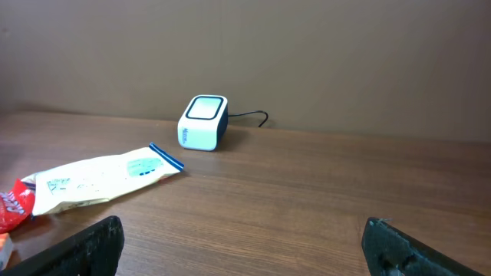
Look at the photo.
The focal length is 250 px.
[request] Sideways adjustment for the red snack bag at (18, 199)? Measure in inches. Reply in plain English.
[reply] Seen from the wrist camera, the red snack bag is offset from the fingertips by 13.2 inches to the left.
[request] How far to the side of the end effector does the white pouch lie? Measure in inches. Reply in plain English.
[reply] The TCP must translate sideways to align with the white pouch, by 9.4 inches to the left.
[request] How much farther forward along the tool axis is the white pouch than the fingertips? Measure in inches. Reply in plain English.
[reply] To be level with the white pouch, the gripper must still advance 9.4 inches.
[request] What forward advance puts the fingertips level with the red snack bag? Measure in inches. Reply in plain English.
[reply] Looking down the gripper's axis, the fingertips are behind the red snack bag by 8.6 inches.
